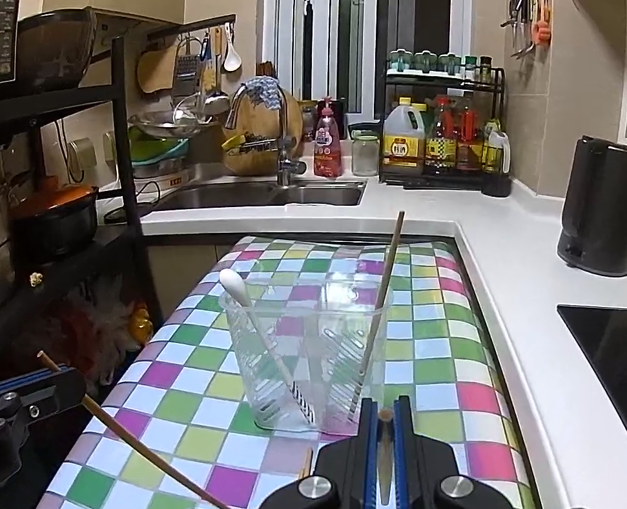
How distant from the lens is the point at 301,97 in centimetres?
147.9

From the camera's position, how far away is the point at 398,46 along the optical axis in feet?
4.334

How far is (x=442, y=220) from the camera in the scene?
0.865 m

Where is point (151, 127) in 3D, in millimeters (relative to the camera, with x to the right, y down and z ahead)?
(-552, -435, 1208)

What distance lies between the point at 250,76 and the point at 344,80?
1.154ft

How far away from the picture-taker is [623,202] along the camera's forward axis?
1.730ft

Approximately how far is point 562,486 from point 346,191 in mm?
1109

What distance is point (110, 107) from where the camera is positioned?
1.295 m

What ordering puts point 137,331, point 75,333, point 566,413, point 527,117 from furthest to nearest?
point 137,331 > point 527,117 > point 75,333 > point 566,413

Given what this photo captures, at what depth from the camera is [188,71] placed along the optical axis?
1384mm

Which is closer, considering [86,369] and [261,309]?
[261,309]

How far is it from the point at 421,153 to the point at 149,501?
1156mm

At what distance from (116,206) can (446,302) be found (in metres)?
1.062

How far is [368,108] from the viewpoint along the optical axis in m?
1.428

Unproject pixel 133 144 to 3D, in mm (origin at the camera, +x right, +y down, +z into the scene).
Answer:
(-649, -406, 1276)

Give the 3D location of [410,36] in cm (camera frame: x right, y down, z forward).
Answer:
(31.8, -83.1, 129.5)

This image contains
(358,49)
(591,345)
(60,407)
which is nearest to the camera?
(60,407)

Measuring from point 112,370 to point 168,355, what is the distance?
0.599 meters

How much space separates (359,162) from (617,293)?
995 millimetres

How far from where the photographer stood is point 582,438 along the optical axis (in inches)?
10.46

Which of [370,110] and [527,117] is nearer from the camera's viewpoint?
[527,117]

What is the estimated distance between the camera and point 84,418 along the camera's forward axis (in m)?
0.811

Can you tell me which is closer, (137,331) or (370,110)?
(137,331)
